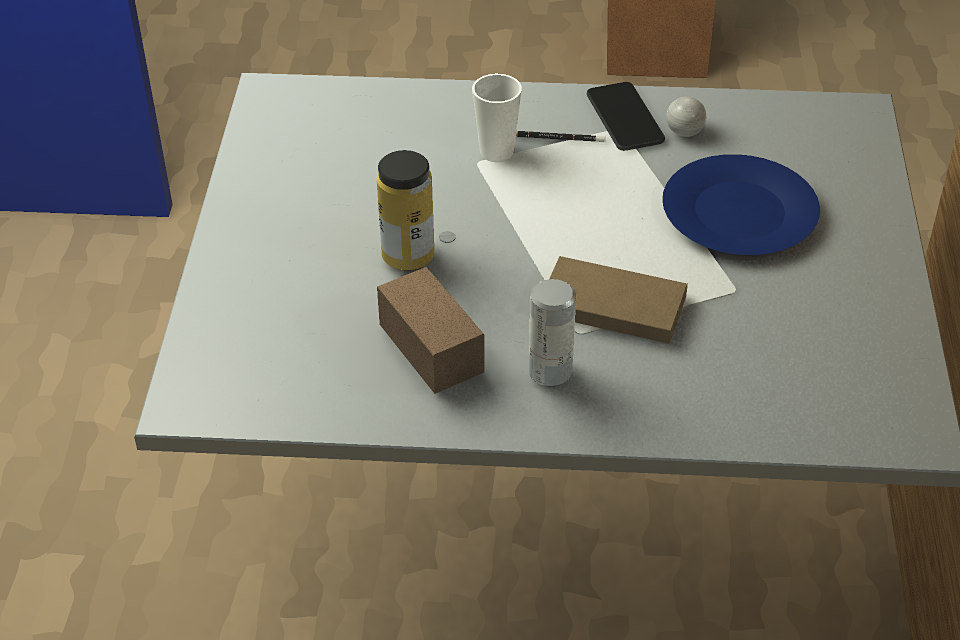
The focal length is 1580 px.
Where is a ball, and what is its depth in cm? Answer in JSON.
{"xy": [686, 116], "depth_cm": 221.1}
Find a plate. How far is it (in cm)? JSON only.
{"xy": [741, 204], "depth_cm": 213.5}
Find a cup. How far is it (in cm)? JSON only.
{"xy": [496, 115], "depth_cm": 214.4}
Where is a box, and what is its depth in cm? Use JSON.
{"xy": [431, 329], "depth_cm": 187.9}
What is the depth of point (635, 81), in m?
3.65
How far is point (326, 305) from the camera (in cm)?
200.7
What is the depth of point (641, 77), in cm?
366.5
